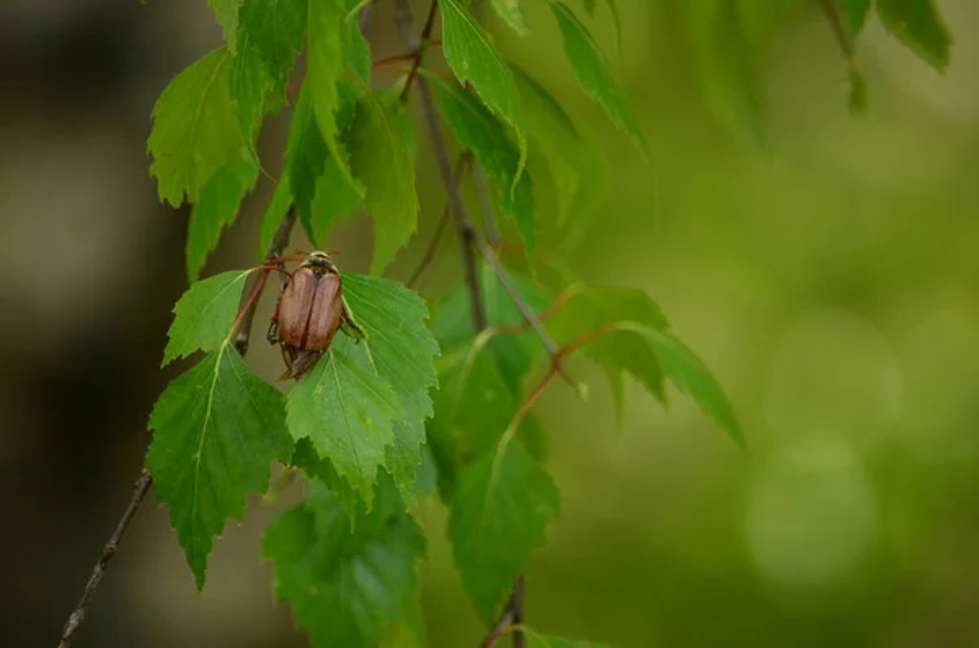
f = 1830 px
Query: What is the distance between the brown beetle @ (x=310, y=314) and the spot at pixel (x=478, y=436), measured point to point? [cm]
Result: 14.6
Query: Let me know the depth of the green leaf @ (x=212, y=448). [cm]
Result: 39.3
Query: i need the depth for the brown beetle @ (x=310, y=314)
[cm]
Result: 37.6
Query: How far away does the spot at pixel (x=353, y=428) sit from the point where this was shot? [cm]
Result: 37.0
Query: How far is the spot at pixel (x=464, y=500) from where the picture was taken? [cm]
Result: 48.0
Query: nearer the camera? the spot at pixel (x=371, y=368) or the spot at pixel (x=478, y=436)
Result: spot at pixel (x=371, y=368)
